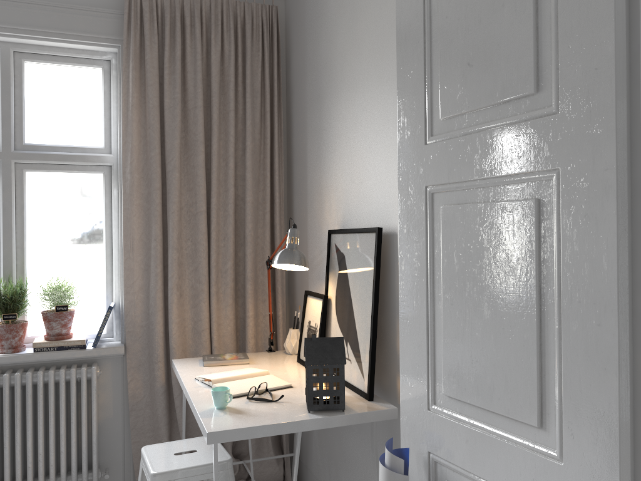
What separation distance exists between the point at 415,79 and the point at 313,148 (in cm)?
125

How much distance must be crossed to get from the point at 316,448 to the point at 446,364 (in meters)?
1.55

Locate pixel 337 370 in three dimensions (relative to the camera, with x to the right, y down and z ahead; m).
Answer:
(0.06, 0.47, 1.96)

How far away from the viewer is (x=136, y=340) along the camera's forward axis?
9.25 feet

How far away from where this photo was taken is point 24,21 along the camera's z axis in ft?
8.86

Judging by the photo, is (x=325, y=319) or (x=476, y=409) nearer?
(x=476, y=409)

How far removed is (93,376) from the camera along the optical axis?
2.70m

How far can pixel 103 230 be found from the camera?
9.64ft

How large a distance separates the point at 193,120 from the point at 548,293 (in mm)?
2184

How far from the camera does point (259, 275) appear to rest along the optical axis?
3000 mm

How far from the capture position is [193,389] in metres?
2.13

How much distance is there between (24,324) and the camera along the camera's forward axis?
8.81ft

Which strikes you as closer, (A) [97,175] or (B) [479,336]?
(B) [479,336]

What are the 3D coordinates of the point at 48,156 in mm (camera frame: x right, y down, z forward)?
(-1381, -418, 2818)

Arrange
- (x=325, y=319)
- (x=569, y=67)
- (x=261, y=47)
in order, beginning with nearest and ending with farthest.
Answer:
(x=569, y=67) < (x=325, y=319) < (x=261, y=47)

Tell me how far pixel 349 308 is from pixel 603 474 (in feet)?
3.99

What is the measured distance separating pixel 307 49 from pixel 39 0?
1342mm

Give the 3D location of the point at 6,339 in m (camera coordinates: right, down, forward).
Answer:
(-1.49, 0.48, 2.64)

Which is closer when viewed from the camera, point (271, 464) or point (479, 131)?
point (479, 131)

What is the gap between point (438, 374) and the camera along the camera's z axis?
58.1 inches

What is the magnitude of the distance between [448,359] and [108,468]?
7.17 feet

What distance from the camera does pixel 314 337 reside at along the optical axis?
6.18 ft

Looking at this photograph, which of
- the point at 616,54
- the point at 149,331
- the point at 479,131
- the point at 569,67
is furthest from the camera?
the point at 149,331
